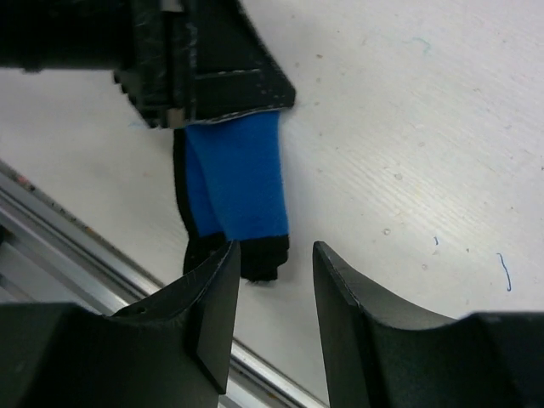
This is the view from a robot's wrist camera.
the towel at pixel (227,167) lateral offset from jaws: left: 2.9 centimetres
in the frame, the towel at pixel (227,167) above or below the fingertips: above
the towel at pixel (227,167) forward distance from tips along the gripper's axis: 6.1 centimetres
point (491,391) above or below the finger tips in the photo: below
